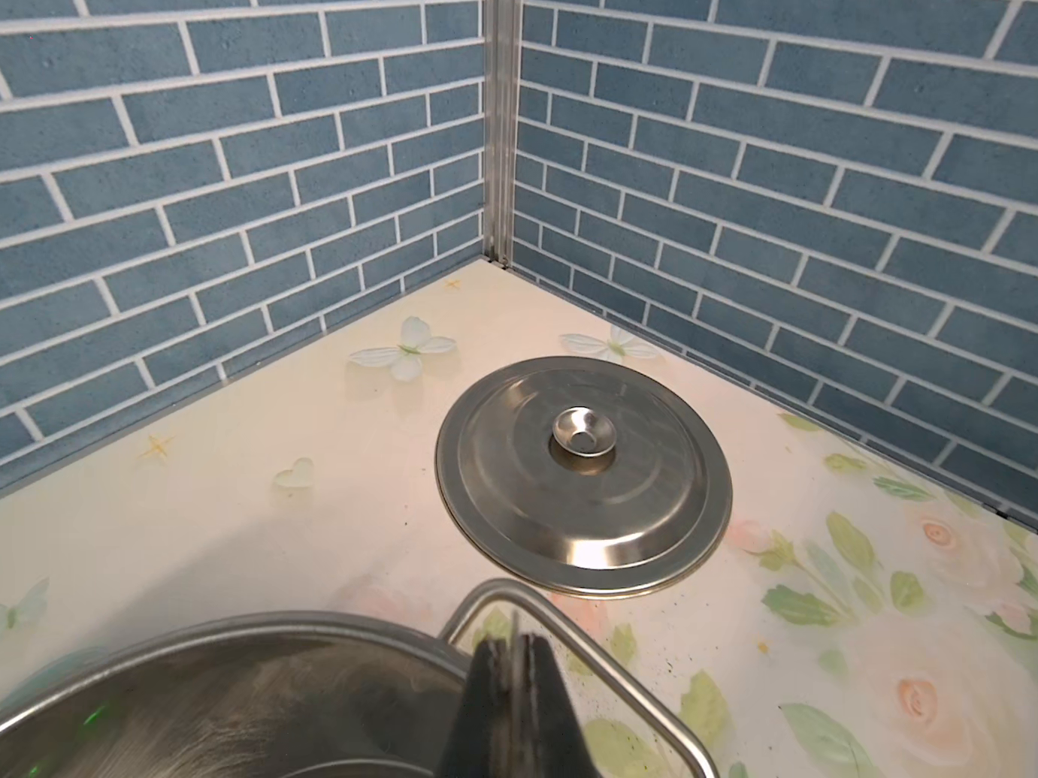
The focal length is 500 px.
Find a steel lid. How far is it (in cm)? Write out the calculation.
Position in the image: (582, 463)
Endpoints: (436, 448), (729, 504)
Span in the image = sqrt((729 - 436)^2 + (504 - 448)^2) = 298 px
Actual span: about 25.7 cm
Distance = focal length * actual span / span in the image = 500 * 25.7 / 298 = 43.1 cm
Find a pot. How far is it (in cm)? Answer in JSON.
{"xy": [231, 682], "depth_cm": 18.7}
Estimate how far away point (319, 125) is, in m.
0.498
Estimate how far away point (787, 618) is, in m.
0.363
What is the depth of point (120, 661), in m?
0.167
